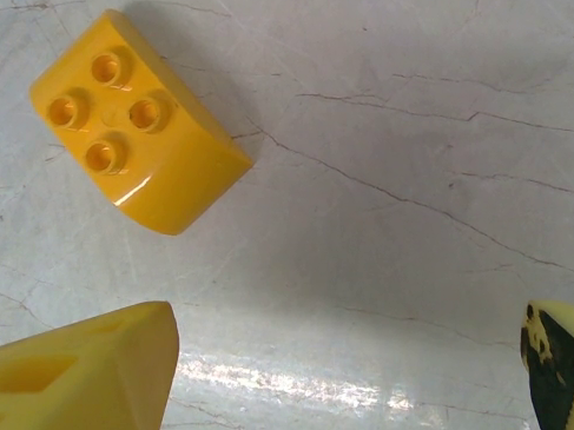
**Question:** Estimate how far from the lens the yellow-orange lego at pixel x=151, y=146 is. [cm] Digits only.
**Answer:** 12

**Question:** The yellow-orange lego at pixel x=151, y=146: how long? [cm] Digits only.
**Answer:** 6

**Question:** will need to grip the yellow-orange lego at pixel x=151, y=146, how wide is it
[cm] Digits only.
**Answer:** 3

